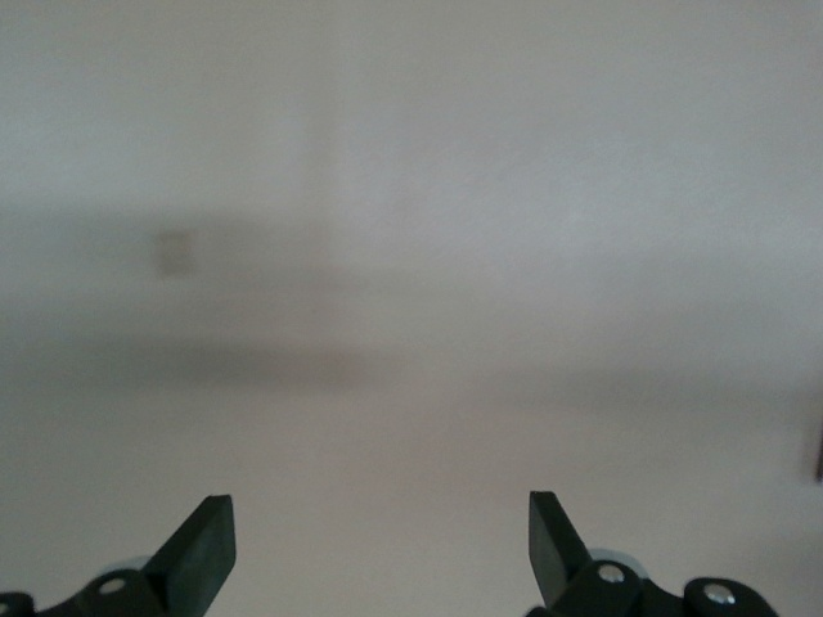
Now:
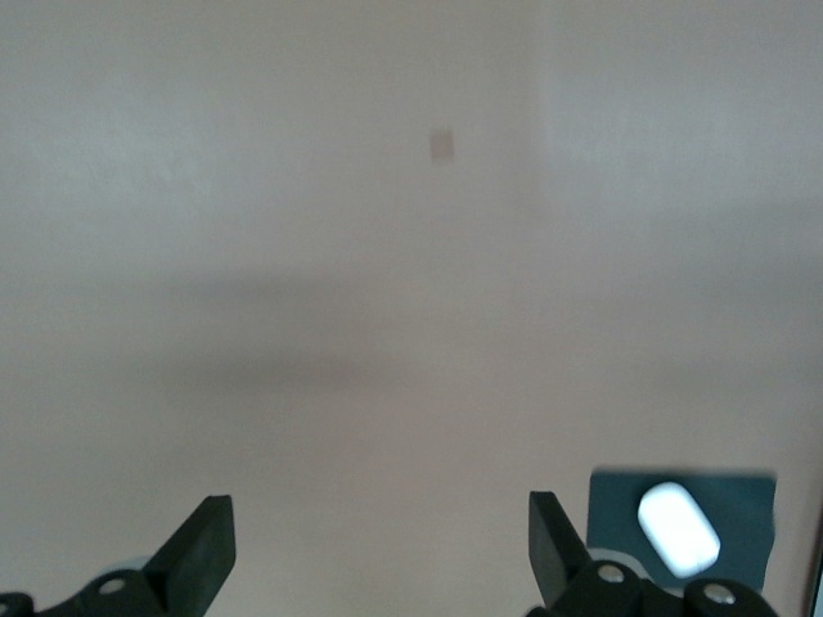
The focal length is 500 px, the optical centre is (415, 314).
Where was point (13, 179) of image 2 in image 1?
out of view
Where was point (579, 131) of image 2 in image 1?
[386, 250]
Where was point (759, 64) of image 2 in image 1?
[619, 188]
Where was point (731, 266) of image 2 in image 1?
[575, 434]
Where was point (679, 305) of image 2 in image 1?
[512, 479]
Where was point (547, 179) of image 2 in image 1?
[340, 312]
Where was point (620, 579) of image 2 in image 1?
on the gripper
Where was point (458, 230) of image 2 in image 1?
[209, 375]
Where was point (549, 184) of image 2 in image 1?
[343, 319]
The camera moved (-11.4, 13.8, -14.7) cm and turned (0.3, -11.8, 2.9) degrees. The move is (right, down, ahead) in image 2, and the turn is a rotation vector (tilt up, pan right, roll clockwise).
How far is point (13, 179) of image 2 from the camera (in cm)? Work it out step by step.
Same point in image 1: out of view, so can't triangulate
Depth ≈ 54.5 cm
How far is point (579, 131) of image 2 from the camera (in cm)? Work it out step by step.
Same point in image 1: (386, 250)
Lens distortion: small
With the camera's turn undone = (386, 250) rotated by (-0.3, 11.8, -2.9) degrees = (486, 251)
Parallax in y = 251 - 131 = 120 px
Pixels from centre = 251 - 314 = -63 px
Depth = (focal length × move down - pixels from centre × move ahead) / parallax = (500 × 13.8 - (-63) × (-14.7)) / 120 = (6900 - 926.1) / 120 = 5973.9 / 120 = 49.8 cm
